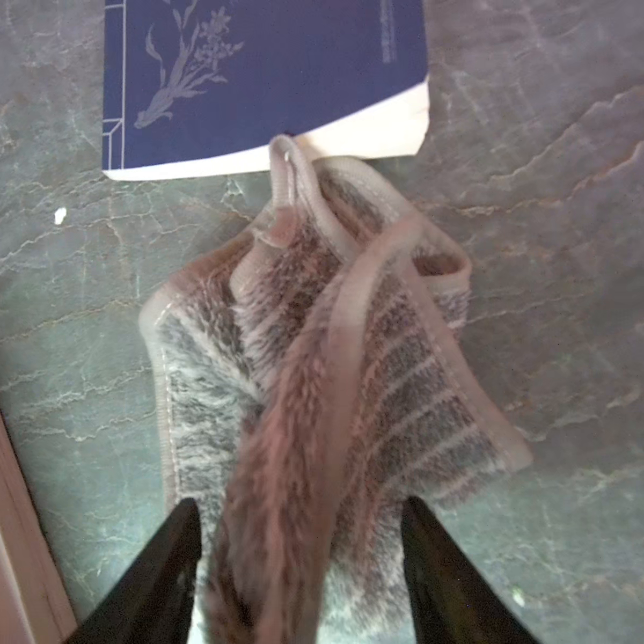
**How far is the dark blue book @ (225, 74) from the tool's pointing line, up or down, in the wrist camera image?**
Estimate: 104 millimeters up.

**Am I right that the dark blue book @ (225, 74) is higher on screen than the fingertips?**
Yes.

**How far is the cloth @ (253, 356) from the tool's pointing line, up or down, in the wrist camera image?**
Estimate: 27 millimeters up.

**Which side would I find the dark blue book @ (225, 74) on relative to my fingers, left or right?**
Left, as far as I can tell.

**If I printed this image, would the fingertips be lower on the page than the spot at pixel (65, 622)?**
No.

